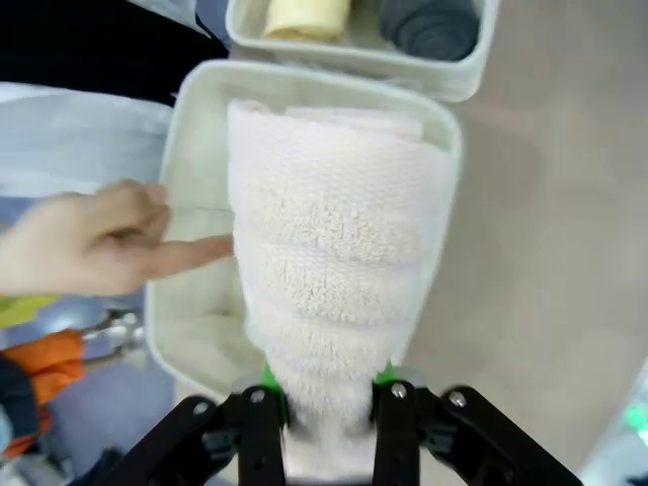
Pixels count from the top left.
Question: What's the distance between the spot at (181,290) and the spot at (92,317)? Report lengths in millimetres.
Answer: 1779 mm

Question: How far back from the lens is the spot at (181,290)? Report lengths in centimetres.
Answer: 34.3 cm

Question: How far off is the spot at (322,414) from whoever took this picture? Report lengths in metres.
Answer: 0.110 m

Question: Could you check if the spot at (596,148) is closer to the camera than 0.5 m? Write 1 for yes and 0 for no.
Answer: 1

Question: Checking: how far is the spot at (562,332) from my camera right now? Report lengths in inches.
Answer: 13.0 in

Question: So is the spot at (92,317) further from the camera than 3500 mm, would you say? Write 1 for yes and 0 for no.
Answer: 0

